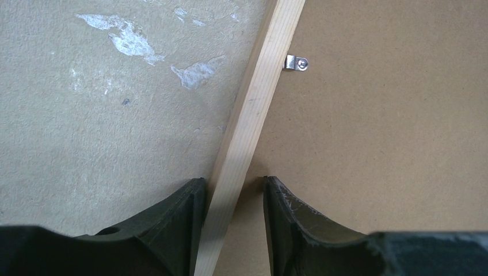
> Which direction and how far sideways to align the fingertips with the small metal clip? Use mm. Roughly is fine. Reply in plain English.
37 millimeters to the right to line up with the small metal clip.
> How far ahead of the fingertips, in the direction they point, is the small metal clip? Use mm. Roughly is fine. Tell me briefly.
About 55 millimeters, forward only.
